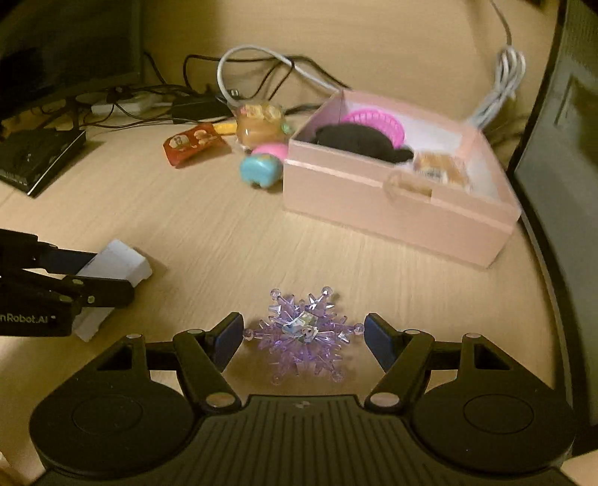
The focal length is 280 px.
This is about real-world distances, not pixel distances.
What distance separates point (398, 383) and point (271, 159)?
0.704ft

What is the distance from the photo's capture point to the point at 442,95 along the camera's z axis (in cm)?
31.0

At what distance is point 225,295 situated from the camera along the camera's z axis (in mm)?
183

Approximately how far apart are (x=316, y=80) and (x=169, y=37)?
0.286 metres

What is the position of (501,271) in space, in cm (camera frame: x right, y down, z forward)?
(18.7, 1.2, 21.1)

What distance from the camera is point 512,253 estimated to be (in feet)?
0.746

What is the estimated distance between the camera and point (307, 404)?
0.059 meters

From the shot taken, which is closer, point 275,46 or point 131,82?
point 131,82

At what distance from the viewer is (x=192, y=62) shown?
0.371 metres

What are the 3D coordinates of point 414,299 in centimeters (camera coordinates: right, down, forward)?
(8.3, 2.9, 18.9)

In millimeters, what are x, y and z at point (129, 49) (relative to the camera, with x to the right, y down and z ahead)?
(-227, -280, 244)

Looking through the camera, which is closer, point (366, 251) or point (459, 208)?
point (459, 208)

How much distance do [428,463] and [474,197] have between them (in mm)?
187

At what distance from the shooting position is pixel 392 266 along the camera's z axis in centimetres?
20.8

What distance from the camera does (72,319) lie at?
0.321ft

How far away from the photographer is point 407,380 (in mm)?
65

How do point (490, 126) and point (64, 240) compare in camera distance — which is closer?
point (64, 240)

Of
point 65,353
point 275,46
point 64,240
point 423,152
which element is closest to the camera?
point 65,353

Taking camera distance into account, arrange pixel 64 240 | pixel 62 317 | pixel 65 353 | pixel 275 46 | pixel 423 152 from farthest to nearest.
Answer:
pixel 275 46, pixel 423 152, pixel 64 240, pixel 65 353, pixel 62 317

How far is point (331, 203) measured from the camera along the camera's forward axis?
0.221 meters

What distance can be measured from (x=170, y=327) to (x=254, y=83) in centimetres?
39.2

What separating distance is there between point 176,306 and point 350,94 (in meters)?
0.312

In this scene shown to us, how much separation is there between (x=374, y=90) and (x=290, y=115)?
0.132 metres
